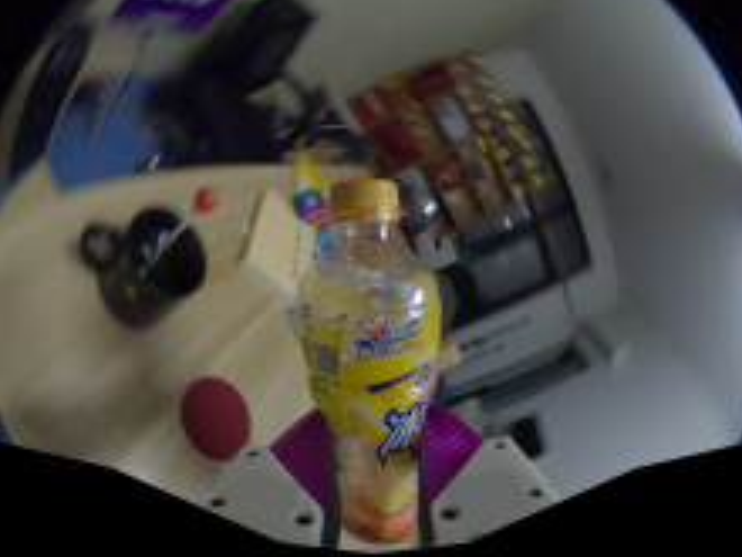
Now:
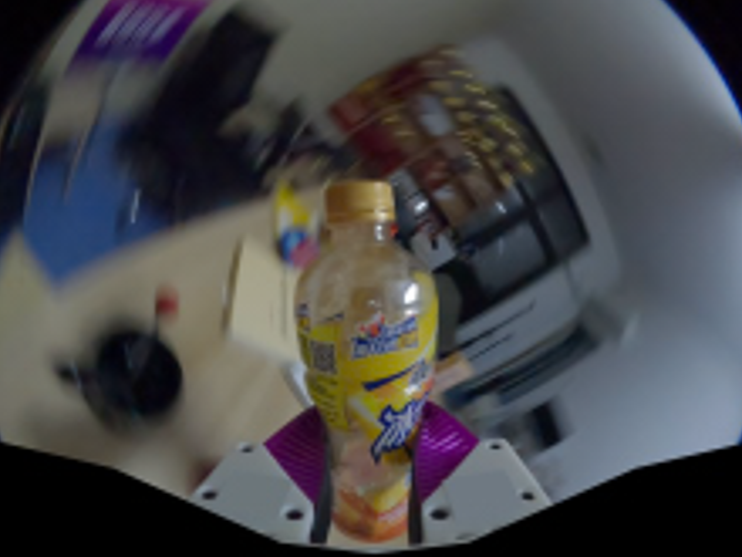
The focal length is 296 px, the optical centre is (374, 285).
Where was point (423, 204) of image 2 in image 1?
[432, 205]
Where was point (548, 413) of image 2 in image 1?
[533, 426]
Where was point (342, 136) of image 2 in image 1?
[361, 127]
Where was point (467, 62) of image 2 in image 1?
[492, 71]
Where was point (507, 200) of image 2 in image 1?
[515, 213]
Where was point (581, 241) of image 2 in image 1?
[583, 262]
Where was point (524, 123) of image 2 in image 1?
[540, 137]
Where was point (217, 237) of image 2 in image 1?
[243, 182]
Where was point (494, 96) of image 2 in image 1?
[512, 107]
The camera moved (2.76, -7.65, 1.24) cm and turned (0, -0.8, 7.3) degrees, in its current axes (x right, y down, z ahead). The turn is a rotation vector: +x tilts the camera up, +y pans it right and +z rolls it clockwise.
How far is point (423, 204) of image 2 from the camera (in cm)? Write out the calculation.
In image 1: (432, 205)
Lens distortion: small
Without the rotation = (432, 205) rotated by (0, 0.8, -7.3) degrees = (426, 198)
Shift in y = 198 − 204 = -6 px, too small to triangulate
Depth by eye ≈ 302.5 cm
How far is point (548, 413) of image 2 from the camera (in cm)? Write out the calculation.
In image 1: (533, 426)
Lens distortion: too large to triangulate
Depth by eye ≈ 238.7 cm
